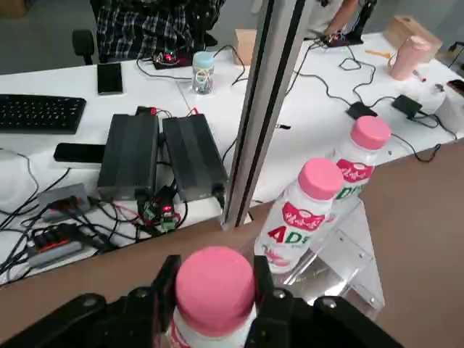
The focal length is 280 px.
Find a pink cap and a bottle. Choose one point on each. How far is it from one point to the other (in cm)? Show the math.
Pink cap: pixel (320, 177), depth ≈ 26.4 cm
Bottle: pixel (300, 209), depth ≈ 28.5 cm
Gap in the image plane ≈ 3.5 cm
Depth gap = 28.5 - 26.4 = 2.1 cm
Straight-line distance = sqrt(gap in the image plane^2 + depth gap^2) = sqrt(3.5^2 + 2.1^2) = 4.1 cm
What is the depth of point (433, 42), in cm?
117.0
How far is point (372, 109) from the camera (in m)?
0.996
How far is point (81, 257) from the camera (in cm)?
57.3
